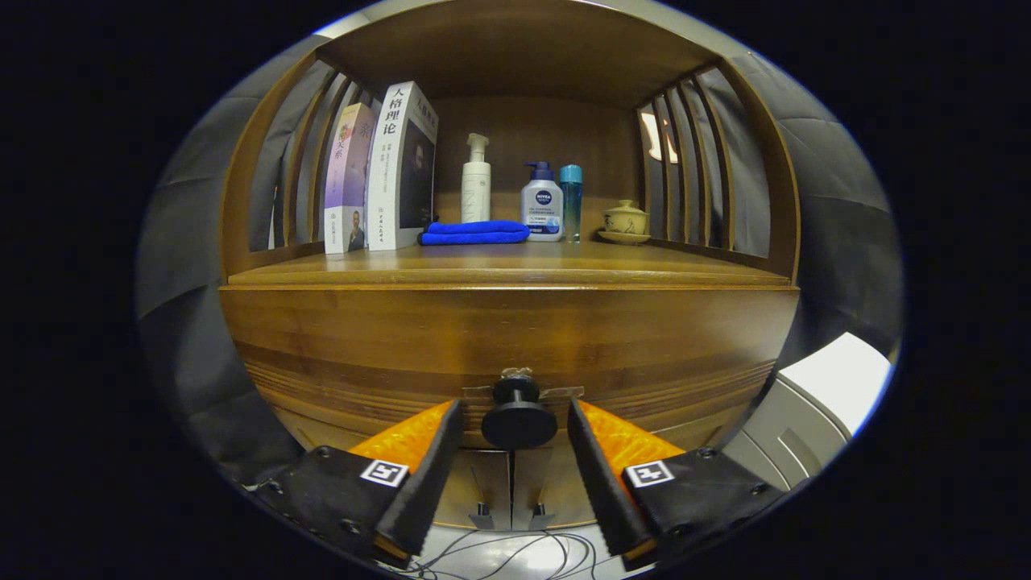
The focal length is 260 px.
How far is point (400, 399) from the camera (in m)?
0.146
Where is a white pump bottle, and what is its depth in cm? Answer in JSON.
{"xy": [478, 167], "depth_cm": 33.2}
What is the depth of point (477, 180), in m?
0.335
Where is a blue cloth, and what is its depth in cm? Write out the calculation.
Pixel: (481, 226)
Endpoints: (428, 227), (526, 226)
Size in pixels = sqrt((526 - 428)**2 + (227 - 226)**2) = 98 px
True size ~ 12.1 cm
Distance = focal length * true size / size in pixels = 260 * 12.1 / 98 = 32.1 cm
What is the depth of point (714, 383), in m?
0.164
